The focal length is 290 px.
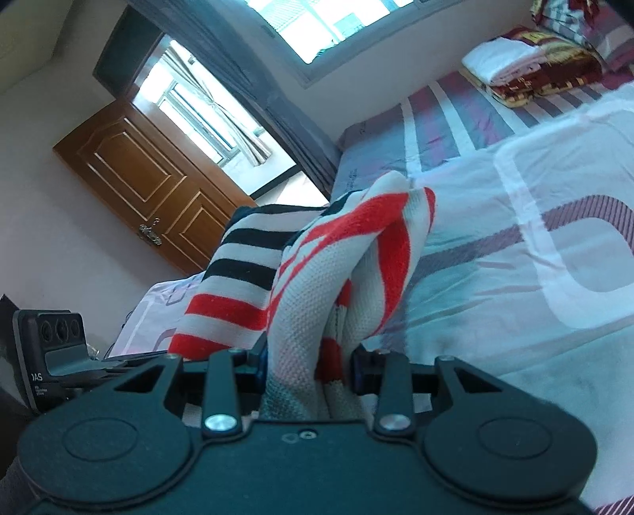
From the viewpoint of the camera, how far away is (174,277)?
2058mm

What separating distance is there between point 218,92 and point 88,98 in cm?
194.0

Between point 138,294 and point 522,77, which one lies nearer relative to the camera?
point 522,77

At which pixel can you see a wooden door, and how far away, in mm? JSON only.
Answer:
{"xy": [146, 185], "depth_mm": 1871}

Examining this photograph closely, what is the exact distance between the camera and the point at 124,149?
1.747 meters

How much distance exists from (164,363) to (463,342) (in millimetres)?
194

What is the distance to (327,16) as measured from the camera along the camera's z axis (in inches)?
50.65

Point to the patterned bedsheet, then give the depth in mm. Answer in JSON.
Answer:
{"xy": [534, 237], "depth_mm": 194}

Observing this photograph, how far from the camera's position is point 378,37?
1239mm

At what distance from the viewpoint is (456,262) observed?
0.239 metres

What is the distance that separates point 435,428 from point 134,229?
2201 mm

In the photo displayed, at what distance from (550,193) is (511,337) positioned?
0.487 feet

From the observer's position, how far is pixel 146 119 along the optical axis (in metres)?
1.927

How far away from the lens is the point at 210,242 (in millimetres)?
2223

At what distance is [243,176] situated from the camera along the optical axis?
3.815m

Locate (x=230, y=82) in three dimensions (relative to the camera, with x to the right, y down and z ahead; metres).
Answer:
(-0.504, -1.134, 1.476)

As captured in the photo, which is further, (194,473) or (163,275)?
(163,275)

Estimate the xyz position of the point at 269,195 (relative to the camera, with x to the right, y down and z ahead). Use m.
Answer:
(-0.555, -0.938, 3.621)

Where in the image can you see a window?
[340,23]

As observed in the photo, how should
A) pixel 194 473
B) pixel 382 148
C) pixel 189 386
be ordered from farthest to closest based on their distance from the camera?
pixel 382 148 → pixel 189 386 → pixel 194 473
